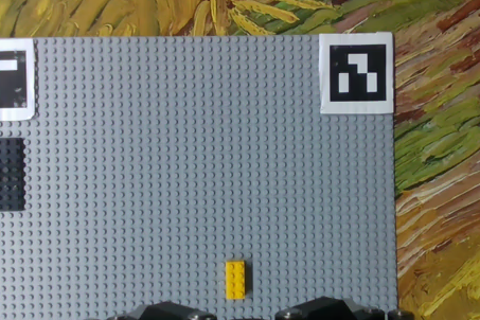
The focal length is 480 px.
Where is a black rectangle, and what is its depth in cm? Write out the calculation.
Position in the image: (2, 148)
Opposite edges: (3, 138), (4, 211)
Size in the image = sqrt((4 - 3)^2 + (211 - 138)^2) = 73 px
Real size: about 6.3 cm
Depth = focal length * real size / size in the image = 480 * 6.3 / 73 = 41.4 cm
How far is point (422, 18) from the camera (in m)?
0.428
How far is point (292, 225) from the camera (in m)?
0.423
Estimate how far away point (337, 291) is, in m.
0.423
